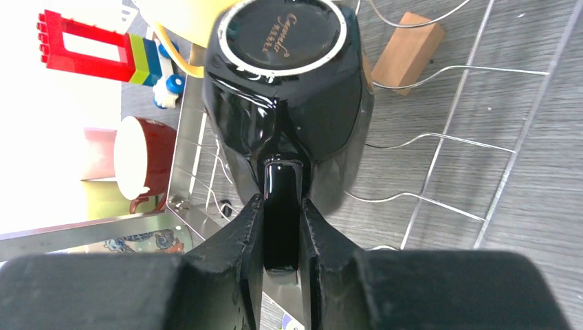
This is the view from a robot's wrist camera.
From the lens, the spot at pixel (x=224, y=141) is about 128 millimetres away.
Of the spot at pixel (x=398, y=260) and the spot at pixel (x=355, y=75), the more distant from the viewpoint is the spot at pixel (x=355, y=75).
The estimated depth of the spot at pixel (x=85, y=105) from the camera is 654 millimetres.
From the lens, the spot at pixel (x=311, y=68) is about 112 millimetres away.
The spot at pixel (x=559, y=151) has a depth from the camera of 172 millimetres.
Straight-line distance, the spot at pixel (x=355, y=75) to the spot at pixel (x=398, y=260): 96 millimetres.
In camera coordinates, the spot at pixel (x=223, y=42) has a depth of 119 millimetres.
